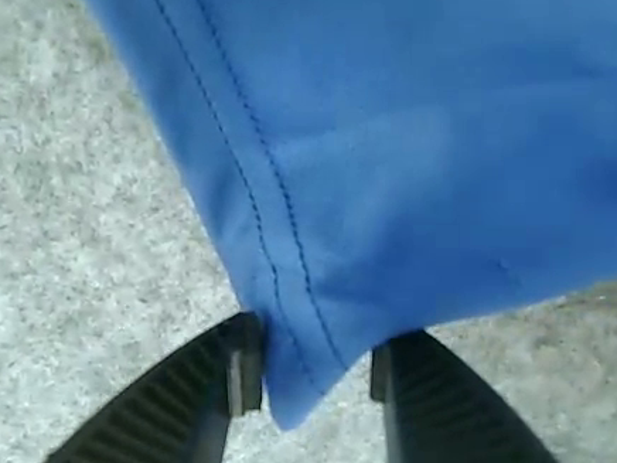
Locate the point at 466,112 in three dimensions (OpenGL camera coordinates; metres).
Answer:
(0.033, 0.025, -0.134)

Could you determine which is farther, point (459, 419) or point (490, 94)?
point (490, 94)

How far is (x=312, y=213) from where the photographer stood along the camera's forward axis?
0.139 m

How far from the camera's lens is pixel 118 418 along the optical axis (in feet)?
0.321

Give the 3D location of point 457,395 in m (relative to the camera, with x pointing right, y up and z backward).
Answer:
(0.024, -0.027, -0.105)

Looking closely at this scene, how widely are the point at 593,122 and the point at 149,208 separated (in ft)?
0.327

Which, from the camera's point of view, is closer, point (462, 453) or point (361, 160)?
point (462, 453)

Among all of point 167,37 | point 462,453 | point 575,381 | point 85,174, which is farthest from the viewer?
point 575,381

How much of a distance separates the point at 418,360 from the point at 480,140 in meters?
0.050

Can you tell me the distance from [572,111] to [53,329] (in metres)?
0.134

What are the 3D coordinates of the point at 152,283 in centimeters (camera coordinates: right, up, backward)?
(-3.9, -1.3, -15.9)

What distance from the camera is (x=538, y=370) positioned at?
7.52 inches

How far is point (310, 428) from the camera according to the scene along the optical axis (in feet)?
0.633

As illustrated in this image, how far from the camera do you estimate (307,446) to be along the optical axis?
19.8cm

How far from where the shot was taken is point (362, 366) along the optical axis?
0.182 metres

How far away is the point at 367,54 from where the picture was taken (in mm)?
126

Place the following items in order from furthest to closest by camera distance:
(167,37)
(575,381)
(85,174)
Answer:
1. (575,381)
2. (85,174)
3. (167,37)

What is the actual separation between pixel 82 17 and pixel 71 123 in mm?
23

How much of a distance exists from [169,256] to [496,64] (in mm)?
86

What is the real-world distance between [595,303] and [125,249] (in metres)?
0.127

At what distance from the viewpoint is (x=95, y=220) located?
0.484ft

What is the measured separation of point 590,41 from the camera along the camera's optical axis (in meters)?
0.129

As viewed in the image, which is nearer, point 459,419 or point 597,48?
point 459,419
